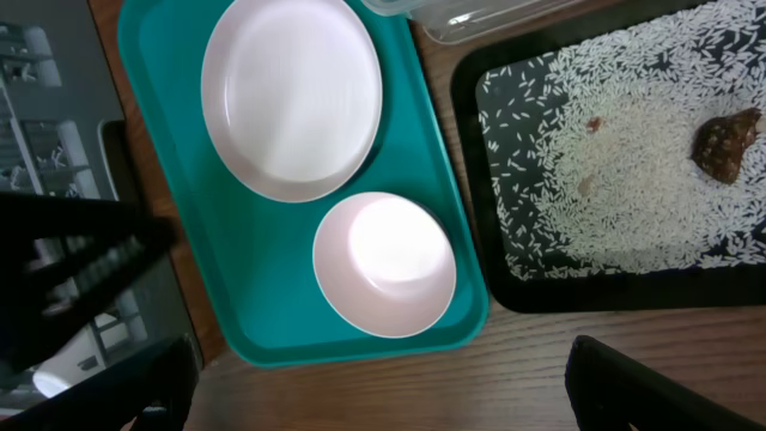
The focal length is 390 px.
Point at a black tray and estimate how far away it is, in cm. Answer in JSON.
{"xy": [722, 286], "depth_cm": 25.4}
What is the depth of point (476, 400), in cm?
35.1
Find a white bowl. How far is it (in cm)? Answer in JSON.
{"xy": [384, 258], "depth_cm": 35.3}
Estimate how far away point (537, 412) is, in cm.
33.1
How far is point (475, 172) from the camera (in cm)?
30.1
